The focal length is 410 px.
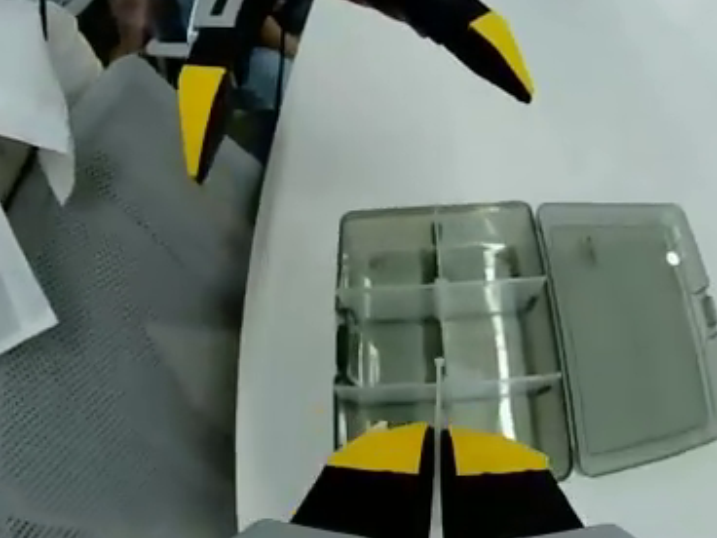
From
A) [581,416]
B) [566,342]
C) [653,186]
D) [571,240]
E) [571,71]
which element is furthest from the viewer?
[571,71]

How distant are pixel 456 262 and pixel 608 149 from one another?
17.2 centimetres

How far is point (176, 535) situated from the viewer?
199mm

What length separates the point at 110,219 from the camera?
9.38 inches

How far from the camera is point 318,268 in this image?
0.948ft

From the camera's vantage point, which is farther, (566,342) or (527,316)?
(527,316)

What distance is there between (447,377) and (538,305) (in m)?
0.069

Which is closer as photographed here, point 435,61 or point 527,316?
point 527,316

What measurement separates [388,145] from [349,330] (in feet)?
0.563

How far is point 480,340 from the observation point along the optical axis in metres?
0.244

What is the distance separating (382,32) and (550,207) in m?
0.304

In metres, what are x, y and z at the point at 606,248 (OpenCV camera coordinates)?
(0.155, -0.011, 0.226)

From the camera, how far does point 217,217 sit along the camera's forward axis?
1.018 feet

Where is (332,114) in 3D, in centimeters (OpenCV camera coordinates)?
(-2.7, -13.9, 35.6)

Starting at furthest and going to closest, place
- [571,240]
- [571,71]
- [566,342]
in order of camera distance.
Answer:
1. [571,71]
2. [571,240]
3. [566,342]

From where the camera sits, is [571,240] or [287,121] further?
[287,121]

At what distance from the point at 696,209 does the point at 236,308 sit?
0.382 meters

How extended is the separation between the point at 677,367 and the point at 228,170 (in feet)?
1.150

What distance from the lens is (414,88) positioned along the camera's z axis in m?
0.354

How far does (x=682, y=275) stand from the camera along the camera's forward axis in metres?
0.207

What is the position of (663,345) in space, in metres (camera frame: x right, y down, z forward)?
(0.180, 0.051, 0.195)

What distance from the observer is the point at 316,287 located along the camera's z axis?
0.927 feet

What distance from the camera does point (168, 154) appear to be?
0.890 feet
